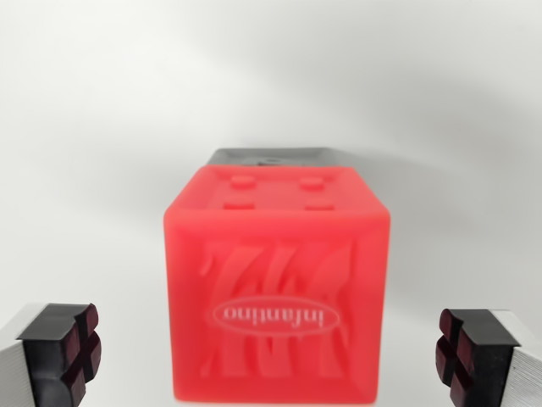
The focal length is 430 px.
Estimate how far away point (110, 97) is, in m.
0.20
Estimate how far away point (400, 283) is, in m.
0.22
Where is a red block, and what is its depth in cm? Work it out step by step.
Pixel: (277, 249)
Edges: (168, 282), (383, 285)
Apparent size = √((383 − 168)² + (285 − 282)²) = 215 px
Real size ≈ 5.4 cm
Distance = focal length × real size / apparent size = 430 × 5.4 / 215 = 10.8 cm
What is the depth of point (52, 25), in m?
0.19
